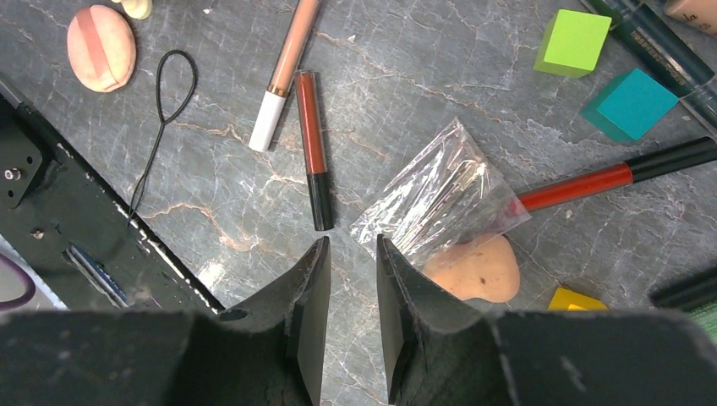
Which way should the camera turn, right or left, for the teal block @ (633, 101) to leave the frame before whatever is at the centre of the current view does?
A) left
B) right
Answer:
A
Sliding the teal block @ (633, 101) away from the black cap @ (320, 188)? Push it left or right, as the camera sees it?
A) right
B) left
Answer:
A
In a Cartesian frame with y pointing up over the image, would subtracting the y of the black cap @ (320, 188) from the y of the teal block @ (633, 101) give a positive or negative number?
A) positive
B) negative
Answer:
A
